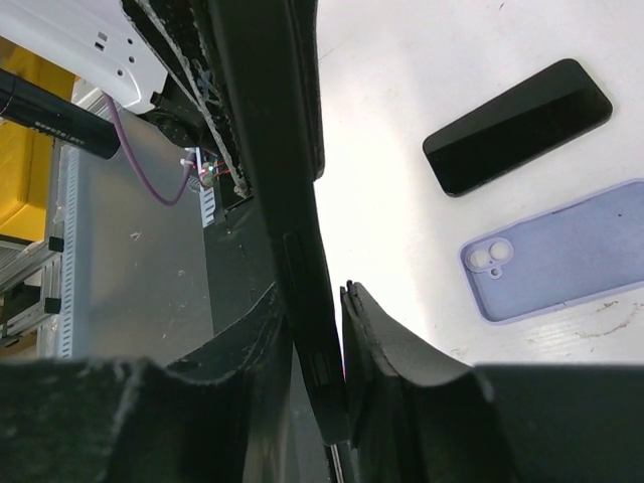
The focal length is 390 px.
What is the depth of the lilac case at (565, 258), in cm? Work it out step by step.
Physical size ~ 7.6 cm
Edges: (548, 211), (581, 302)
Size in pixels = sqrt((581 - 548)**2 + (302 - 211)**2) = 97 px
Distance = focal length * physical size / size in pixels = 390 * 7.6 / 97 = 30.6 cm
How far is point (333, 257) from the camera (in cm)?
41.9
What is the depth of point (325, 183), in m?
0.448
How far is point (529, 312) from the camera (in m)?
0.308
